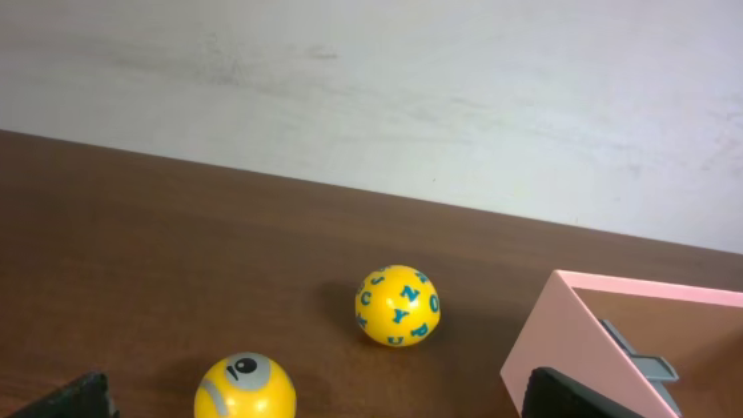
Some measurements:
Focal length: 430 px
<question>10 centimetres of clearance, enough for the lettered ball at (397, 304)? Reply YES or NO.</question>
<answer>YES</answer>
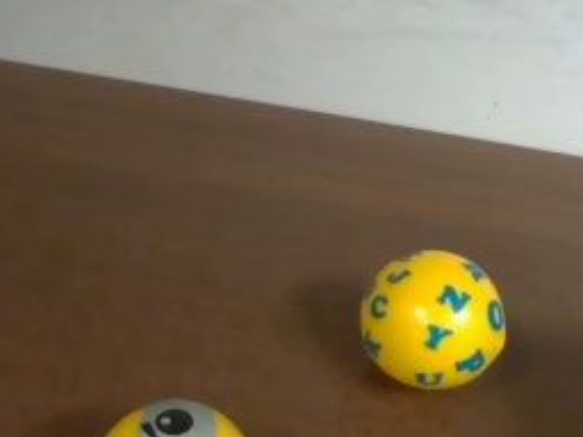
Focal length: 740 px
<question>10 centimetres of clearance, enough for the yellow ball at (433, 324)? Reply YES or NO.</question>
<answer>YES</answer>
